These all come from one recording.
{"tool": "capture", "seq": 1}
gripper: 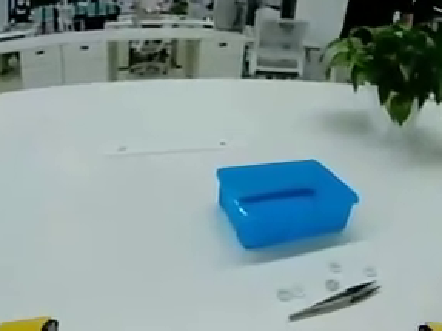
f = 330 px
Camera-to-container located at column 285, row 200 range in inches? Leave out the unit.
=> 18.8
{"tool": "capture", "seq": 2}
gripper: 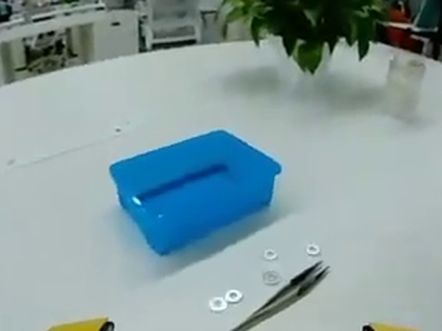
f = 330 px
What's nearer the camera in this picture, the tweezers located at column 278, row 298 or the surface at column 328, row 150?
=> tweezers located at column 278, row 298
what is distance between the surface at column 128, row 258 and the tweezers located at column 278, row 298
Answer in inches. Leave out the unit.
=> 6.0
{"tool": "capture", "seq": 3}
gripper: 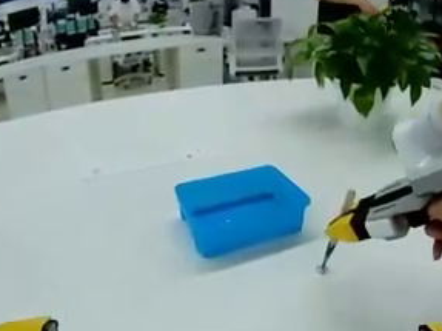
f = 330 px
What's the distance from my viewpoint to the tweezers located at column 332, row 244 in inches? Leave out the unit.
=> 14.2
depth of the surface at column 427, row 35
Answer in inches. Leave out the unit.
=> 25.3
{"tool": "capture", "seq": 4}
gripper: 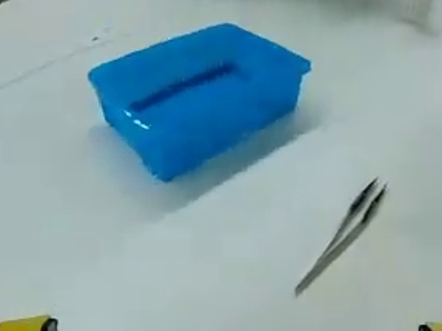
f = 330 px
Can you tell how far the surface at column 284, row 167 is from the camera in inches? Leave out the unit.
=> 10.1
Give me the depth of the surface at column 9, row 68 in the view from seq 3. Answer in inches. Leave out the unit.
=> 97.3
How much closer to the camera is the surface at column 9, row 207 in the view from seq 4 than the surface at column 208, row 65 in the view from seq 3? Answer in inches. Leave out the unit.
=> 99.7
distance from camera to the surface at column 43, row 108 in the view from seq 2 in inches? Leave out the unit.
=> 25.9
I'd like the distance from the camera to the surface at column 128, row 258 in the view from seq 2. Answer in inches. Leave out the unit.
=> 12.3
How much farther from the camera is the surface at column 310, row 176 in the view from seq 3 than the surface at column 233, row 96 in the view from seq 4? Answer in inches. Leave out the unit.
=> 14.0
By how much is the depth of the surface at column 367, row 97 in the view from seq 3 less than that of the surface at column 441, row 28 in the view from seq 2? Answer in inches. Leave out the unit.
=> 28.0
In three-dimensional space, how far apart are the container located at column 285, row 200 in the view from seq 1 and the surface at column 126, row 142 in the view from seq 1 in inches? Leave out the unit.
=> 13.5
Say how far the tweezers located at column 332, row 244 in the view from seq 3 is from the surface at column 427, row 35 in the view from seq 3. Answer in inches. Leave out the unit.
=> 24.7
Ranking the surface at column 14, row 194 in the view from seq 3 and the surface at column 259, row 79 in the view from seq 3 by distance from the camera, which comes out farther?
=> surface at column 259, row 79 in the view from seq 3
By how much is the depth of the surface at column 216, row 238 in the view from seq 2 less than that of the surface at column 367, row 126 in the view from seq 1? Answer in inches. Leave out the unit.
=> 18.8
